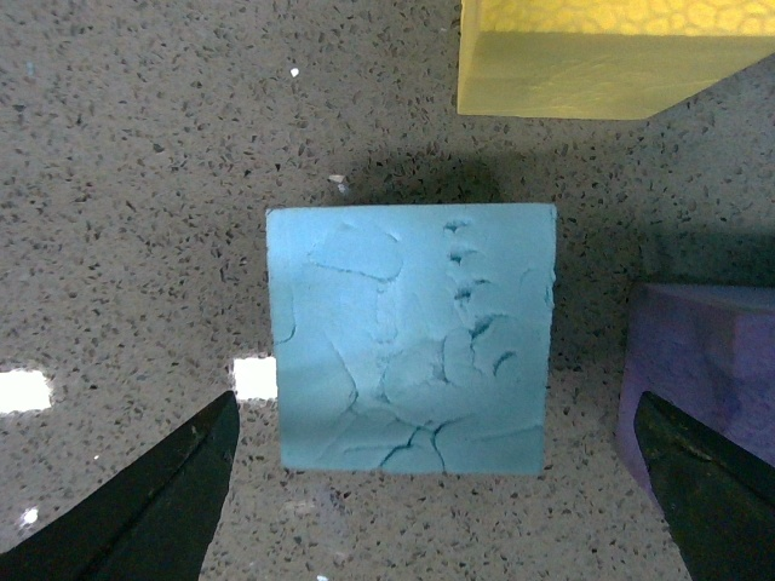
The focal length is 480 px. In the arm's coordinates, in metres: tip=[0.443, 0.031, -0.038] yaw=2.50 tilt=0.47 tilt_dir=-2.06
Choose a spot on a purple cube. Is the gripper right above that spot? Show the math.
Purple cube: at (700, 344)
Where the gripper would land: (425, 404)
Gap right in the image ≈ 0.061 m
Gap up in the image ≈ 0.012 m
Image right, in the arm's axes = (cos(yaw), sin(yaw)) = (cos(2.50), sin(2.50)) = (-0.801, 0.598)
Image up, in the arm's axes = (-sin(yaw), cos(yaw)) = (-0.598, -0.801)
Move = gap right × image right + gap up × image up = 0.061 × (-0.801, 0.598) + 0.012 × (-0.598, -0.801) = (-0.056, 0.027) m
Target = tip + move = (0.443, 0.031) + (-0.056, 0.027) = (0.387, 0.058) m
Distance to move = √((-0.056)² + 0.027²) = 0.062 m
Lined up (within 0.02 m)? 0.062 ≥ 0.02, so no
